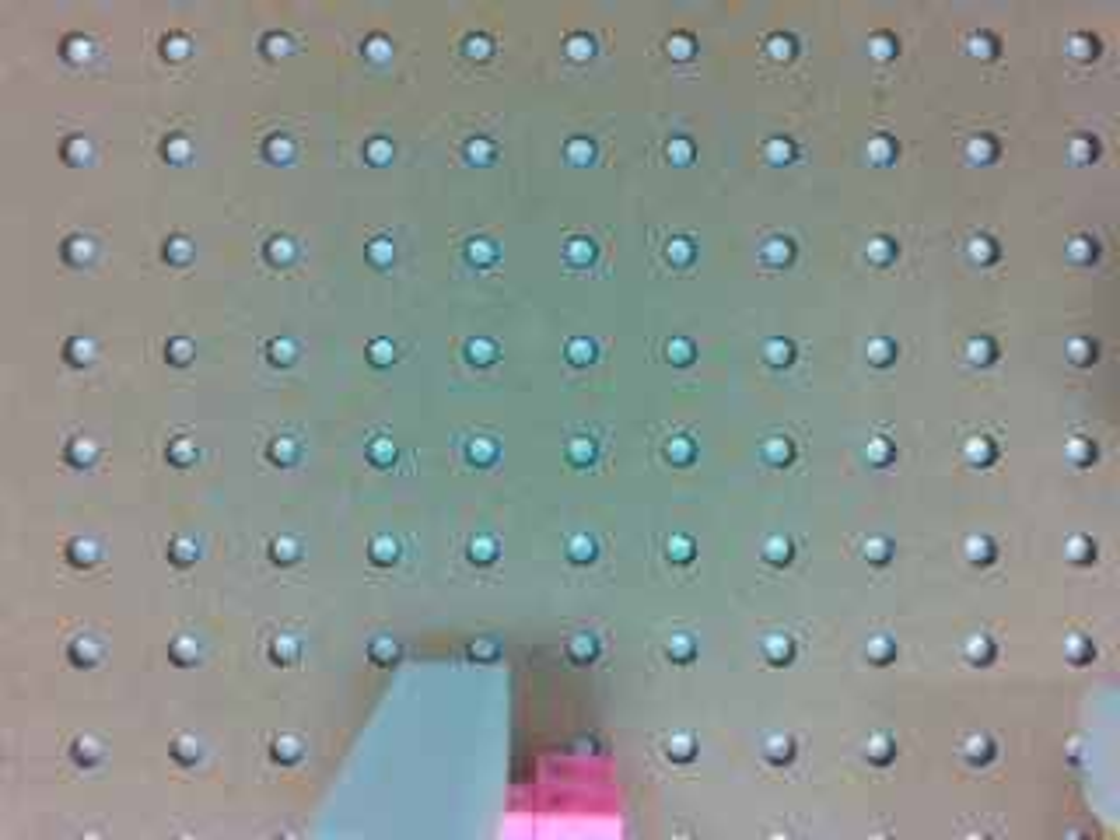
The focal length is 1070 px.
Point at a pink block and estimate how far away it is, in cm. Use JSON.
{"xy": [579, 785], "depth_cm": 25.3}
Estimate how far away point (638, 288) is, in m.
0.271
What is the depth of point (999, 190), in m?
0.272
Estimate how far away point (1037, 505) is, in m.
0.274
